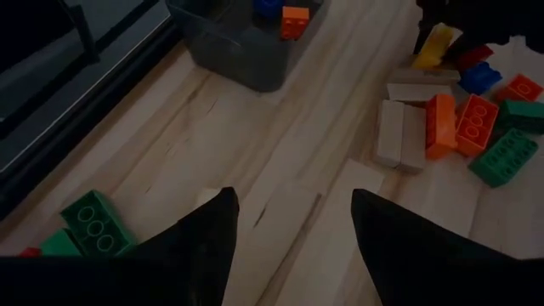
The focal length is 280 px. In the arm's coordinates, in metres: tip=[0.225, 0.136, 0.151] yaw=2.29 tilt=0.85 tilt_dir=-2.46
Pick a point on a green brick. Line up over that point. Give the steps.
Green brick: pixel (495, 166)
Going straight down, the gripper lands at: (279, 261)
Gap right in the image ~ 0.220 m
Gap up in the image ~ 0.088 m
Image right, in the arm's axes = (cos(yaw), sin(yaw)) = (cos(2.29), sin(2.29)) = (-0.659, 0.752)
Image up, in the arm's axes = (-sin(yaw), cos(yaw)) = (-0.752, -0.659)
Move = gap right * image right + gap up * image up = 0.220 * (-0.659, 0.752) + 0.088 * (-0.752, -0.659) = (-0.211, 0.107) m
New position = tip + move = (0.225, 0.136) + (-0.211, 0.107) = (0.014, 0.243) m
Distance to move = sqrt((-0.211)**2 + 0.107**2) = 0.237 m
Lined up before moving (within 0.02 m)? 0.237 >= 0.02, so no
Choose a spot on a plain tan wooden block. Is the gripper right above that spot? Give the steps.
Plain tan wooden block: pixel (388, 145)
Going straight down, the gripper lands at: (279, 261)
Gap right in the image ~ 0.115 m
Gap up in the image ~ 0.111 m
Image right, in the arm's axes = (cos(yaw), sin(yaw)) = (cos(2.29), sin(2.29)) = (-0.659, 0.752)
Image up, in the arm's axes = (-sin(yaw), cos(yaw)) = (-0.752, -0.659)
Move = gap right * image right + gap up * image up = 0.115 * (-0.659, 0.752) + 0.111 * (-0.752, -0.659) = (-0.159, 0.013) m
New position = tip + move = (0.225, 0.136) + (-0.159, 0.013) = (0.066, 0.149) m
Distance to move = sqrt((-0.159)**2 + 0.013**2) = 0.160 m
Lined up (within 0.02 m)? 0.160 >= 0.02, so no
